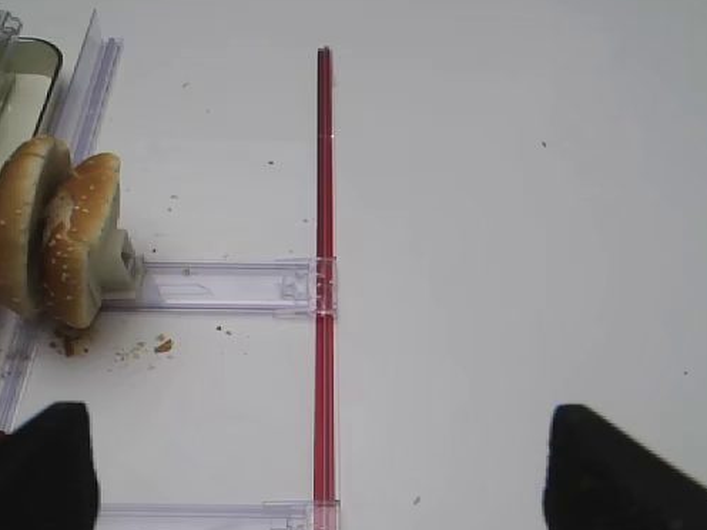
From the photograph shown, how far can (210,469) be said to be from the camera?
34.0 centimetres

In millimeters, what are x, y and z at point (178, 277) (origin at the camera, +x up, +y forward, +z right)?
(-7, 407, -103)

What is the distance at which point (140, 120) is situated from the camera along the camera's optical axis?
48.6cm

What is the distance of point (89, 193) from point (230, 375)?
0.119 m

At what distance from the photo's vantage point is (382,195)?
457 mm

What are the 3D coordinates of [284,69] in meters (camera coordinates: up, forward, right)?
(0.150, 0.530, -0.053)

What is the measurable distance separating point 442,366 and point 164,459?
0.153m

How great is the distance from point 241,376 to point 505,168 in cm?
23.2

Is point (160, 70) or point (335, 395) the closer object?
point (335, 395)

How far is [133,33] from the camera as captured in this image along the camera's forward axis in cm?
54.6

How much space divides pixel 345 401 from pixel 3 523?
0.285 meters

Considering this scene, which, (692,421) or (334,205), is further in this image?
(334,205)

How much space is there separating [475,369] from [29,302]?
0.762 feet

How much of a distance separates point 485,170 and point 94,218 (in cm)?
26.4

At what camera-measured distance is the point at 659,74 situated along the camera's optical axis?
54.9cm

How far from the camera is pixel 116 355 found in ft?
1.227

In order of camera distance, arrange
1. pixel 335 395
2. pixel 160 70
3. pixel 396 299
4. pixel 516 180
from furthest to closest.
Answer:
pixel 160 70
pixel 516 180
pixel 396 299
pixel 335 395

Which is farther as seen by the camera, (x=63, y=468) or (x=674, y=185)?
(x=674, y=185)

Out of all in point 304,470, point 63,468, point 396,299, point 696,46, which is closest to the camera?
point 63,468

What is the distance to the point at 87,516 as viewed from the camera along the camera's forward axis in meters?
0.114

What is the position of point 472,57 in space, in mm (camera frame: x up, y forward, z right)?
(162, 552, 93)

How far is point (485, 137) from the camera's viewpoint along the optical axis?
1.629ft

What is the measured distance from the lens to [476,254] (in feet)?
1.417
